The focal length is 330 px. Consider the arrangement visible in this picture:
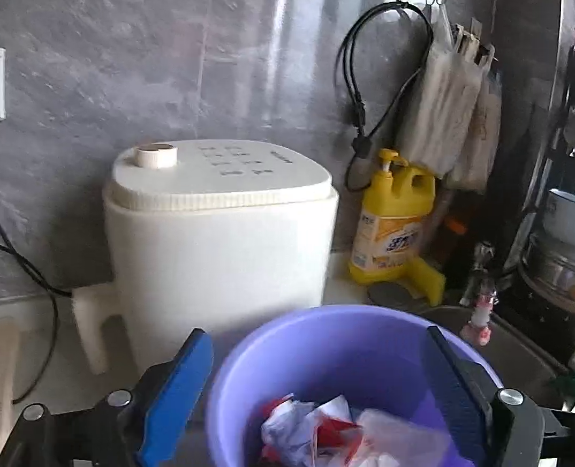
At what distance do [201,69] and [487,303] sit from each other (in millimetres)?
514

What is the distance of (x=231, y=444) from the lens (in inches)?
6.38

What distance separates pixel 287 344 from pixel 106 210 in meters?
0.17

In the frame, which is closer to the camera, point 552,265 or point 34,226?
point 34,226

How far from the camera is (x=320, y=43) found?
41.5cm

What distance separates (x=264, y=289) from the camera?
0.25 meters

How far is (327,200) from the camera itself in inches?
10.38

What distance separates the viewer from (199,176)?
9.34 inches

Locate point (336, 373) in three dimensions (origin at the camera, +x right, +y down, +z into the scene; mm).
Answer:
(42, 124, 271)

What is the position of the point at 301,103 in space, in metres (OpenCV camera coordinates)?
(0.018, -0.187, 0.448)

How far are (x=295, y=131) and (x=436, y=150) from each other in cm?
23.7

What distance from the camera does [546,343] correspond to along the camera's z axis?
1.397 feet

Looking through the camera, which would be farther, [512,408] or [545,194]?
[545,194]

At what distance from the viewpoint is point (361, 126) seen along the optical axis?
477 millimetres

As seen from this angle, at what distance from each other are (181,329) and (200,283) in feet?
0.15

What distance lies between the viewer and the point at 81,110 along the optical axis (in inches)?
12.55
